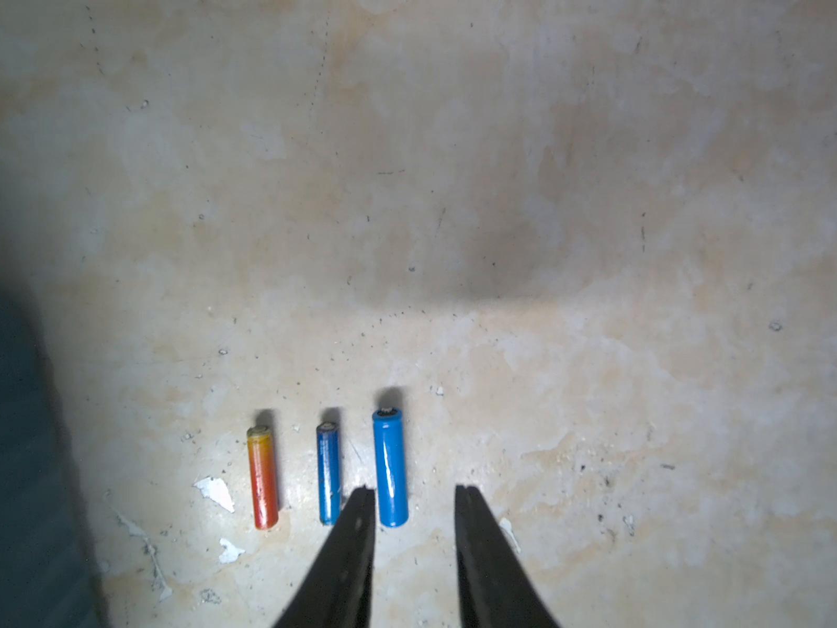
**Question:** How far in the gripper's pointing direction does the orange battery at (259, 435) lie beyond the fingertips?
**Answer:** 53 millimetres

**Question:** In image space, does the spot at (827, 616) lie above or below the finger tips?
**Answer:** below

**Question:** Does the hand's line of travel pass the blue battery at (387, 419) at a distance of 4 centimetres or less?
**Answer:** yes

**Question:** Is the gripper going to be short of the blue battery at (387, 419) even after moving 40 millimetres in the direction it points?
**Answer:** yes

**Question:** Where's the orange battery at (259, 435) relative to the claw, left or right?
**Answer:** left

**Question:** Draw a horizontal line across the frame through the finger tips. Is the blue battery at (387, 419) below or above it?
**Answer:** above

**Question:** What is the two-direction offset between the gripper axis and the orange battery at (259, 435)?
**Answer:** left 63 millimetres, then down 28 millimetres

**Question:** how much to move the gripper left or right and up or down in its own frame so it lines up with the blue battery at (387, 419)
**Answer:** left 6 millimetres, then down 23 millimetres

